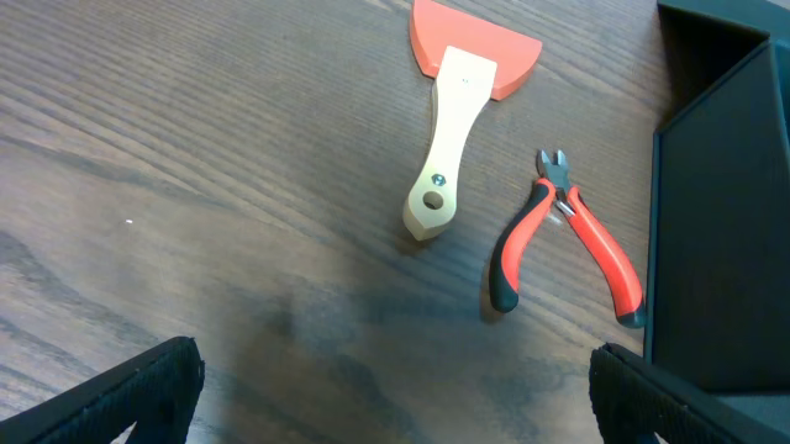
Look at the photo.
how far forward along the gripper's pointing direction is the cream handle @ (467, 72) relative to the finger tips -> The cream handle @ (467, 72) is 18.7 cm ahead.
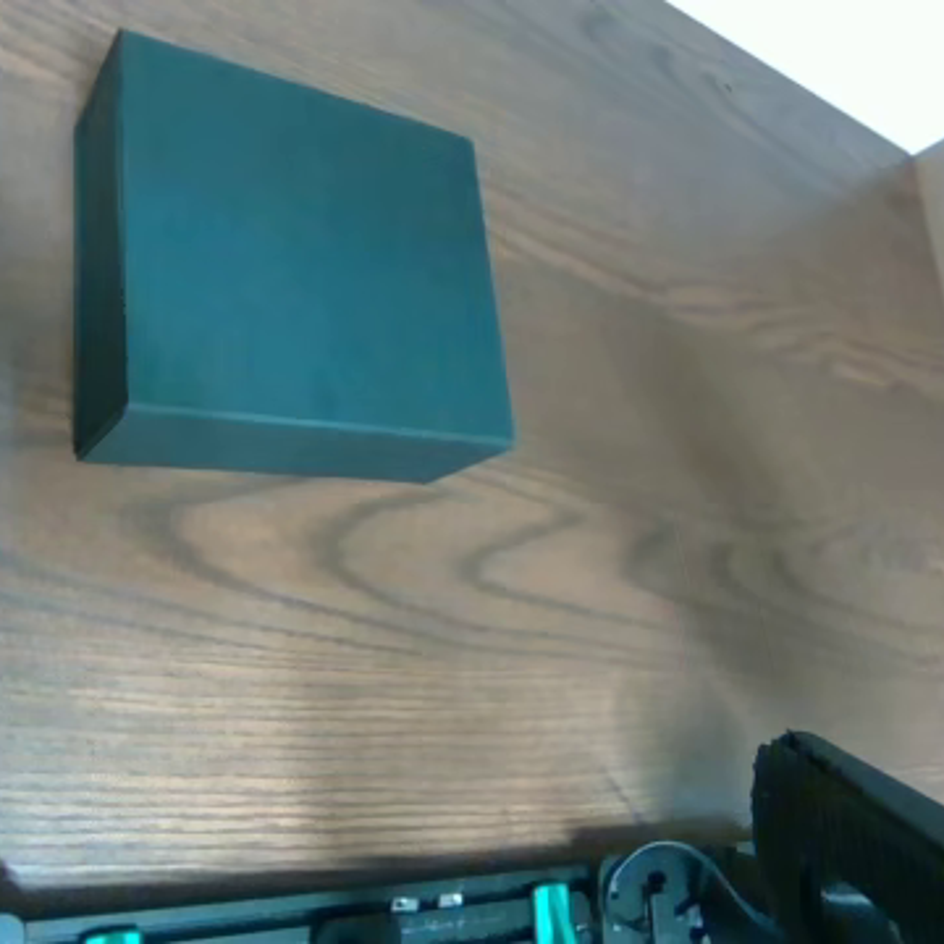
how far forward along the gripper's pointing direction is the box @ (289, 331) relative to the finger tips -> The box @ (289, 331) is 29.8 cm ahead.
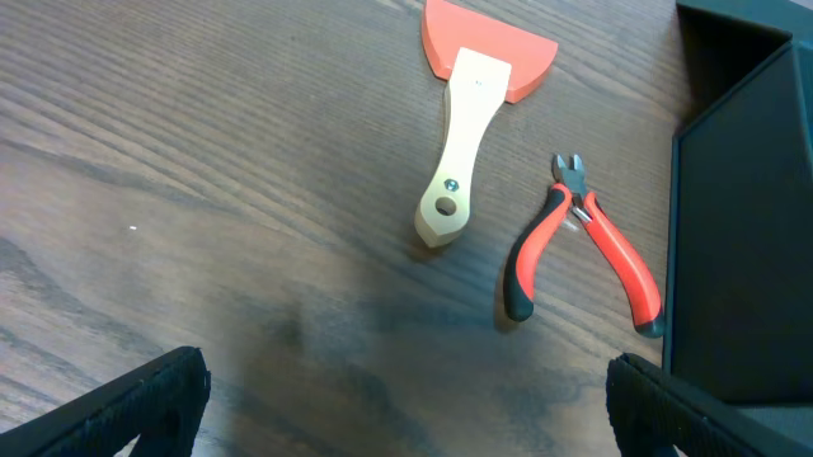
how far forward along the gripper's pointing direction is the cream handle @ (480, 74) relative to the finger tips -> The cream handle @ (480, 74) is 18.7 cm ahead.
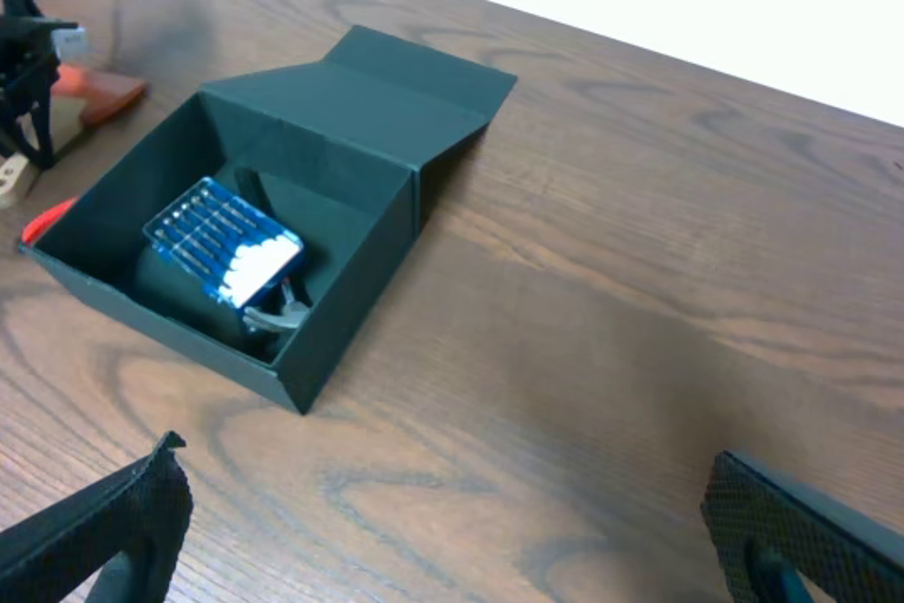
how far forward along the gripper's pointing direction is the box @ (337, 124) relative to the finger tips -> The box @ (337, 124) is 38.0 cm ahead.
